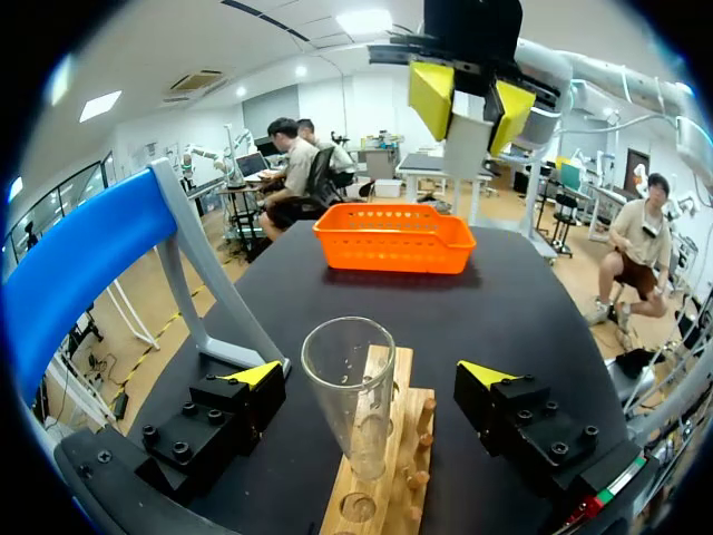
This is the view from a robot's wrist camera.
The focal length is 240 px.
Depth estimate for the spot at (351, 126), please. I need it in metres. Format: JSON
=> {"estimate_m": 4.31}
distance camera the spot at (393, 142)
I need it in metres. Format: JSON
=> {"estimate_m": 3.42}
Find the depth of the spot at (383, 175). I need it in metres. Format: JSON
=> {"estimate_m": 3.45}
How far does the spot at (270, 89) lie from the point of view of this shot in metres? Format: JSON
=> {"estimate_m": 3.79}
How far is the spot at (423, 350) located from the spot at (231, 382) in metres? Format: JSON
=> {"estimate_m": 0.26}
